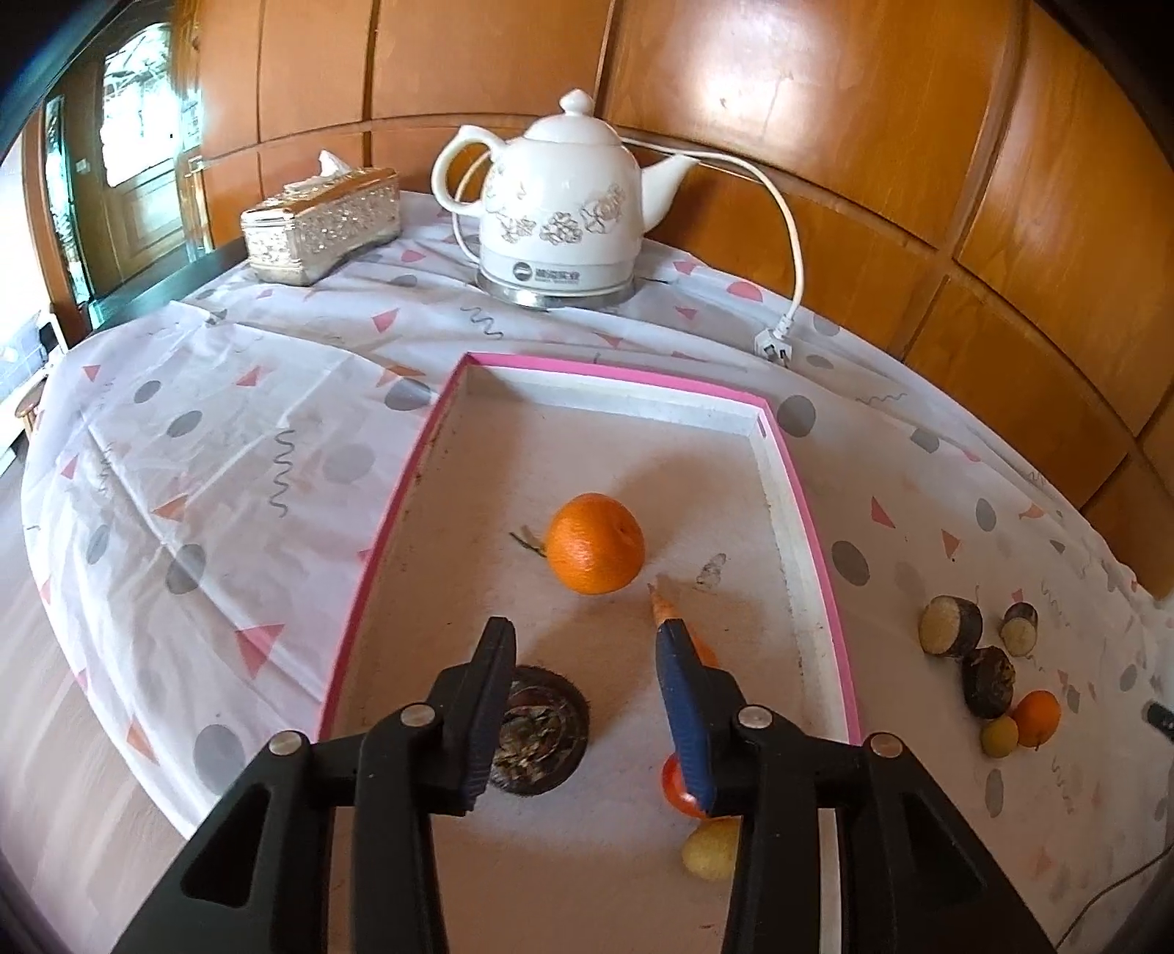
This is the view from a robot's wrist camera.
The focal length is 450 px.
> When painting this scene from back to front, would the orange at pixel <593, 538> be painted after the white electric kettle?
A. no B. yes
B
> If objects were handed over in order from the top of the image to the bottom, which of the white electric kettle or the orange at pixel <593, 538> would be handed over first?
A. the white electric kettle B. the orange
A
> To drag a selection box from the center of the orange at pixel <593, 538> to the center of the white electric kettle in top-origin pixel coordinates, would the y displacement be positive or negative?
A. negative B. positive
A
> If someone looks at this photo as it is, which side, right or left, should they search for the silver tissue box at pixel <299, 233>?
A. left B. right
A
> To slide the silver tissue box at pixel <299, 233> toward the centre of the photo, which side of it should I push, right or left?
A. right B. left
B
